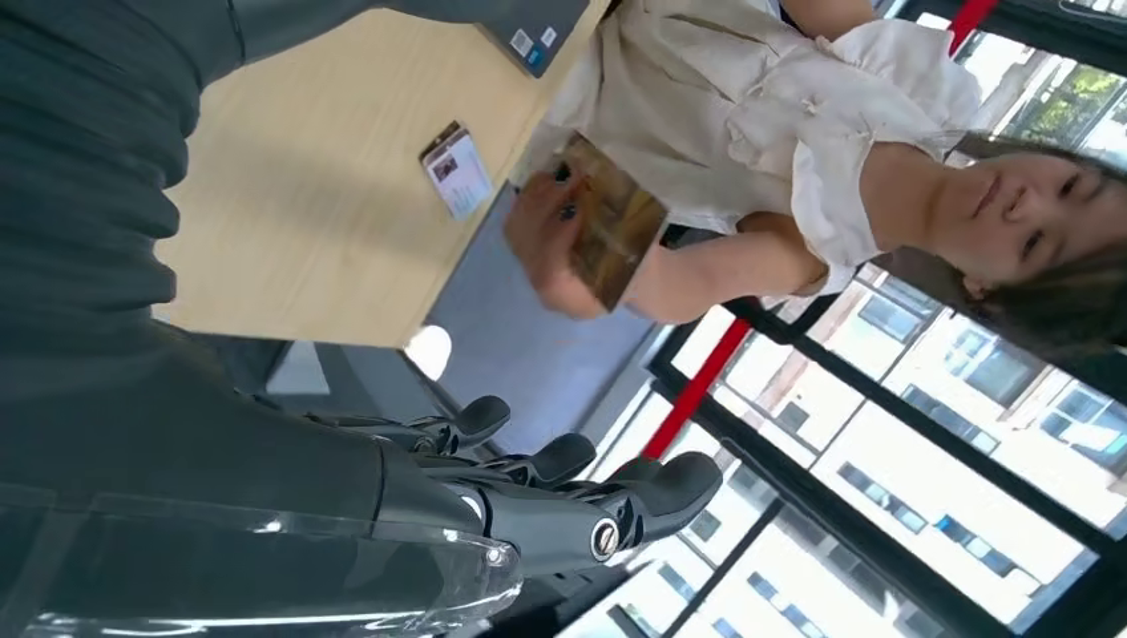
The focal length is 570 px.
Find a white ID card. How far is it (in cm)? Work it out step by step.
Location: (452, 160)
Edge pixels: (434, 184), (480, 160)
Apparent span = sqrt((480 - 434)^2 + (184 - 160)^2) = 52 px
Physical span ≈ 5.3 cm
Distance from the camera = focal length * physical span / apparent span = 570 * 5.3 / 52 = 58.1 cm
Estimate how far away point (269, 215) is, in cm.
46.2
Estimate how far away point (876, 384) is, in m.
3.176
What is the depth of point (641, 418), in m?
3.787
